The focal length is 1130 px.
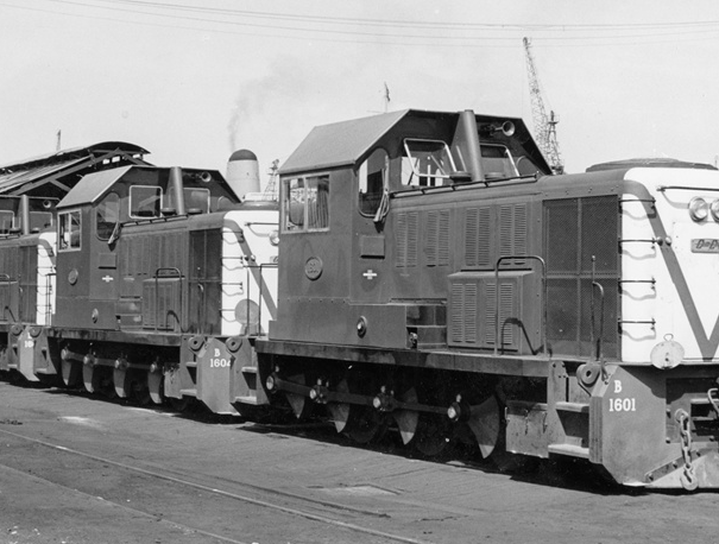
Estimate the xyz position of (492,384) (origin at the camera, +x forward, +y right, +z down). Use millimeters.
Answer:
(11997, 1416, 1194)

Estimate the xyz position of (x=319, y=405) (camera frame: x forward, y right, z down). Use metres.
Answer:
(15.44, -0.55, 1.83)

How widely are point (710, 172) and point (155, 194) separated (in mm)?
12150

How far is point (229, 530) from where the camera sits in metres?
8.81

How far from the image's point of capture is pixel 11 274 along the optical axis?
86.0ft

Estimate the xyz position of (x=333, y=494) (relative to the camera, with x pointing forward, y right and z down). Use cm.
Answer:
(1077, -25, 212)

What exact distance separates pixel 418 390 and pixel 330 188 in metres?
2.76

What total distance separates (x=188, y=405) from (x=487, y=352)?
836 centimetres

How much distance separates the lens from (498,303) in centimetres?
1183

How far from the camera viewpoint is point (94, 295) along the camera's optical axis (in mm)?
20834

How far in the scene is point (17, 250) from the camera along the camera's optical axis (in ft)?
85.6

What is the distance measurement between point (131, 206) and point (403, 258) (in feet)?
28.6

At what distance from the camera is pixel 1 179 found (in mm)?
34697

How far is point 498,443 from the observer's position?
1208 centimetres

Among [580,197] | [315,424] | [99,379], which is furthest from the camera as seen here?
[99,379]

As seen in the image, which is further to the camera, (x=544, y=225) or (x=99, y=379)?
(x=99, y=379)

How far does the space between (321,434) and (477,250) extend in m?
4.51

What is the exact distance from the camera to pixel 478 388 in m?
12.2

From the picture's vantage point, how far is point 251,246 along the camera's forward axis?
17499 millimetres

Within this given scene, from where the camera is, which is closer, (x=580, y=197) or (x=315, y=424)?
(x=580, y=197)

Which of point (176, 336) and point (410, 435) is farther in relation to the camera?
point (176, 336)

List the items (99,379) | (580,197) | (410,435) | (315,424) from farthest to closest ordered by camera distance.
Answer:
1. (99,379)
2. (315,424)
3. (410,435)
4. (580,197)

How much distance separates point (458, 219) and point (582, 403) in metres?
2.97
